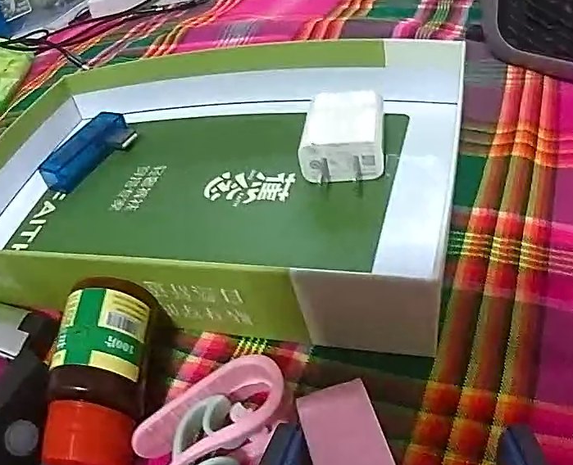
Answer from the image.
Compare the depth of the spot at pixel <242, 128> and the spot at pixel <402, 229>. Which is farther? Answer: the spot at pixel <242, 128>
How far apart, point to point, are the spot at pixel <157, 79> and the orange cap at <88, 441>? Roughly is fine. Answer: 8in
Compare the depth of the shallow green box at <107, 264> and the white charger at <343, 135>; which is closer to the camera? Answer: the shallow green box
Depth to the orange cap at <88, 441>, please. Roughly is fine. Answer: 5in
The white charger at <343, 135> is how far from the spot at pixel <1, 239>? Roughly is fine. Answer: 7in
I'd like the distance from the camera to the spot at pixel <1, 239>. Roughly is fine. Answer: 9in
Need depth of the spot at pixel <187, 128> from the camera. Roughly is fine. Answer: 10in
